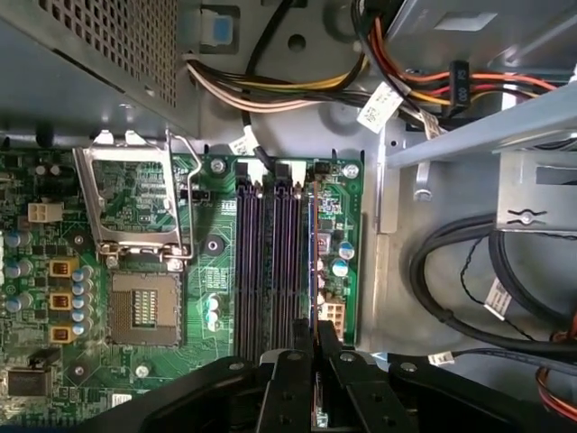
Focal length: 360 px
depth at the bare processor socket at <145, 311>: 19.9 centimetres.
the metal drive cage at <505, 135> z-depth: 8.7 centimetres.
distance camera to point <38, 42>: 7.4 centimetres.
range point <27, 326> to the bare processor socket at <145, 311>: 6.9 centimetres.
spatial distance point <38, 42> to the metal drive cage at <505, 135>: 10.8 centimetres.
